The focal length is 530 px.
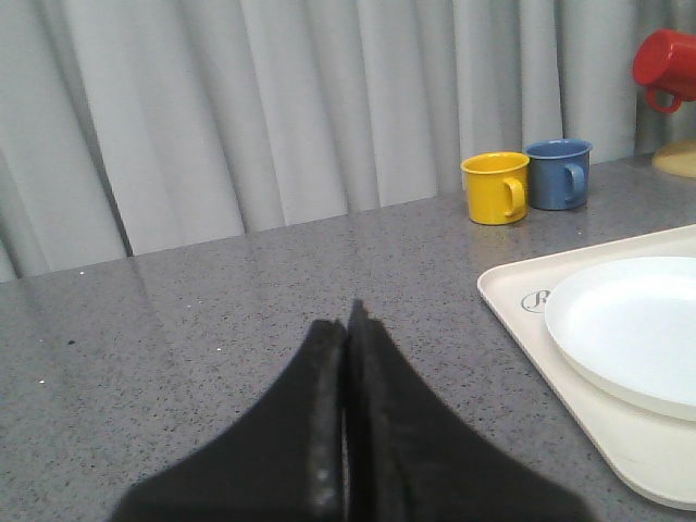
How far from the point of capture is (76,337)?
54.4 centimetres

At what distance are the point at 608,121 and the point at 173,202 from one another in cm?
60.9

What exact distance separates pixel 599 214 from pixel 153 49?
0.556 m

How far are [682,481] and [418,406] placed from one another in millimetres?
278

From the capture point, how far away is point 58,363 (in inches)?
19.79

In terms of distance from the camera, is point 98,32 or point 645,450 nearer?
point 645,450

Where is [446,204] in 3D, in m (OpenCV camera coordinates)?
(0.132, -0.043, 0.724)

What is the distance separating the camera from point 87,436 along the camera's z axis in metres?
0.398

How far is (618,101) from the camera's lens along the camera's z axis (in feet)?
2.441

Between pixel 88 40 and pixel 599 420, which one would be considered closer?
pixel 599 420

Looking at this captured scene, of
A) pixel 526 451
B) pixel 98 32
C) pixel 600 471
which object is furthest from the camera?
pixel 98 32

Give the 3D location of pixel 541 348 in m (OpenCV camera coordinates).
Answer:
(0.144, 0.084, 0.402)

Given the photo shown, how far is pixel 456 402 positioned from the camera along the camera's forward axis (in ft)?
1.204

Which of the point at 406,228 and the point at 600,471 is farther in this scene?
the point at 406,228

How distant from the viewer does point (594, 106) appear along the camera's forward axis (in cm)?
74.4

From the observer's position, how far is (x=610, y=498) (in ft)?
0.925

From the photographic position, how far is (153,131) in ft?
2.202

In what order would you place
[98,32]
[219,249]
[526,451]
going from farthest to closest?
[219,249] > [98,32] > [526,451]

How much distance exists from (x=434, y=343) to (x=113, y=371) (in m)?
0.281

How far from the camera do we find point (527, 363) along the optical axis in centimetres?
39.3

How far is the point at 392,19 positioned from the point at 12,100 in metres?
0.468

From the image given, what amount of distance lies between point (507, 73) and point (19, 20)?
603mm

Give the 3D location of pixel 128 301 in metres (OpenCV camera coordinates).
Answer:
(-0.247, 0.073, 0.601)
